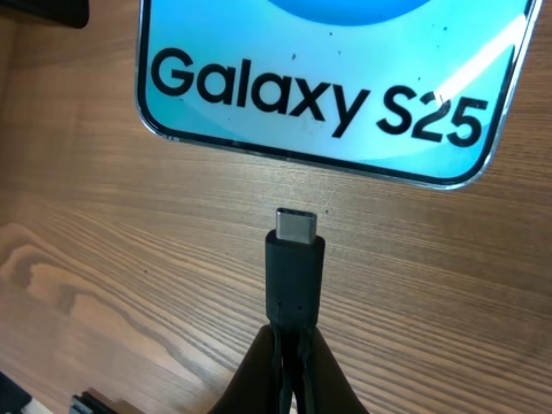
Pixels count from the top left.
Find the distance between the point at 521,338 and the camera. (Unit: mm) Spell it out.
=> two hundred sixty-six millimetres
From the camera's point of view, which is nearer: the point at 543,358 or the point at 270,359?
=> the point at 270,359
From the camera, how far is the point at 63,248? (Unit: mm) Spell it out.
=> five hundred sixty-six millimetres
